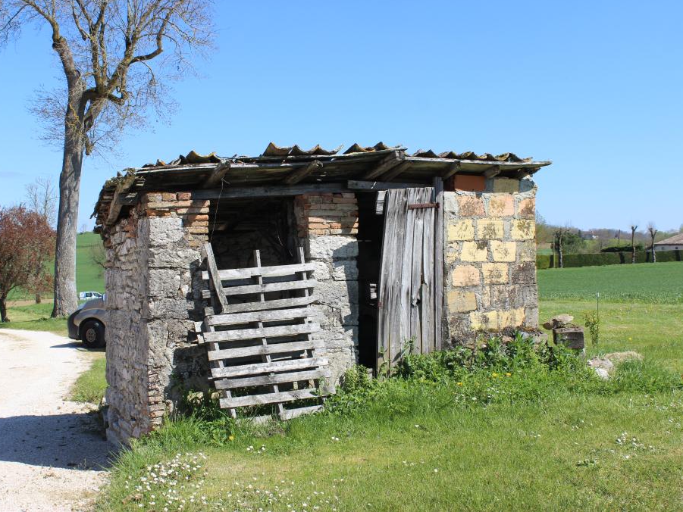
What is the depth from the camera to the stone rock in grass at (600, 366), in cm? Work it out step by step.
Opposite edges: (587, 365), (614, 366)
Actual size parallel to the image plane ≈ 33.6 cm
Size in the image = √((614 - 587)² + (366 - 365)²) = 27 px
Focal length ≈ 650 px
Distance = focal length · actual size / size in the image = 650 · 33.6 / 27 = 808.9 cm
